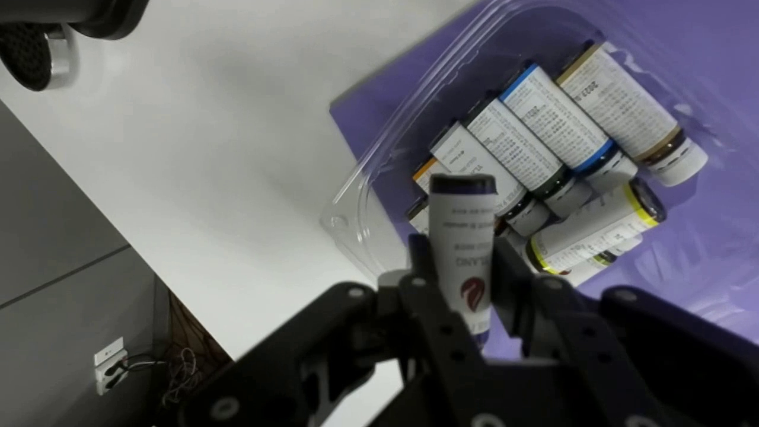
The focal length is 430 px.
Suppose a toy car drives from the lid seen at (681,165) straight to the photo's right side. Does it have to cross the middle of the photo?
no
Swinging the camera right or left would put the bottle seen at (596,82) closer to the centre of view. Which is it?
right
Suppose a haze effect is added that grows stronger toward the bottom of the picture; which of the bottle seen at (596,82) or the lid looks hazier?
the lid
